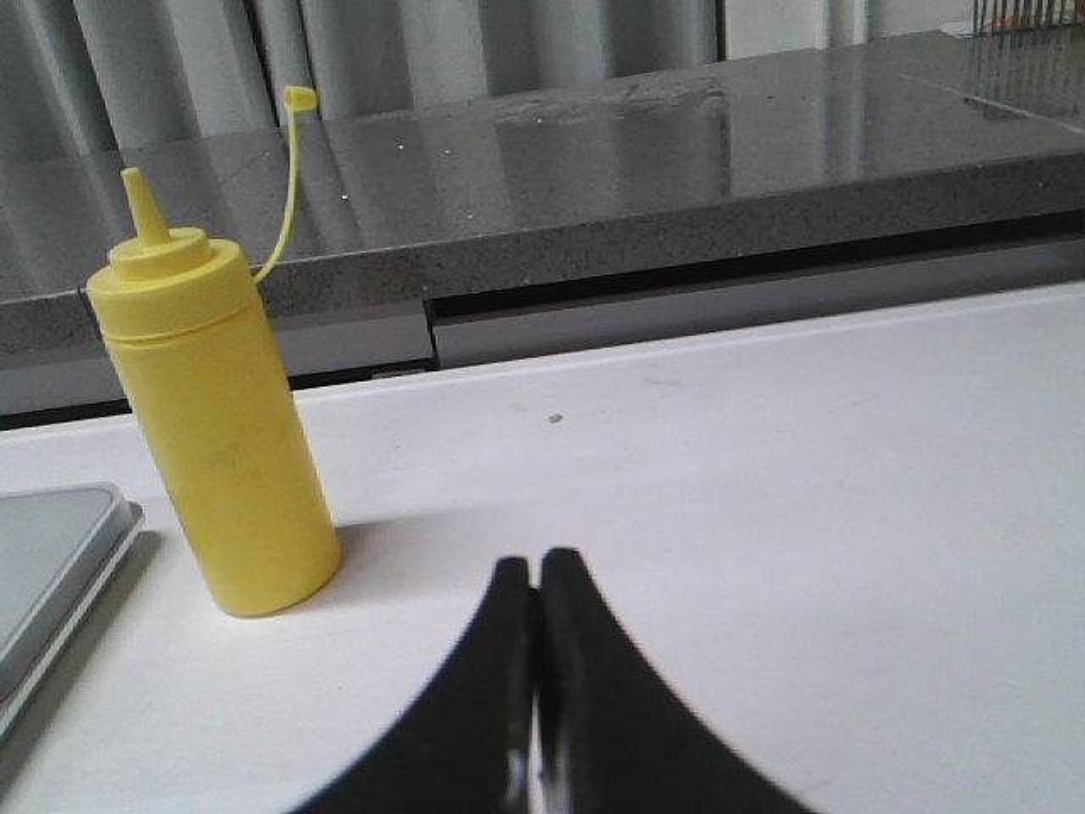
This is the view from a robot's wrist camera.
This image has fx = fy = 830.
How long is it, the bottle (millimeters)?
199 millimetres
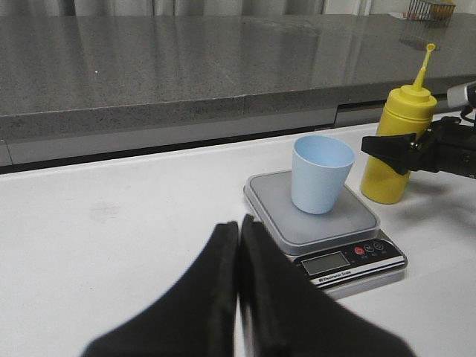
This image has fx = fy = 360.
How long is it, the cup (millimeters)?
101 millimetres
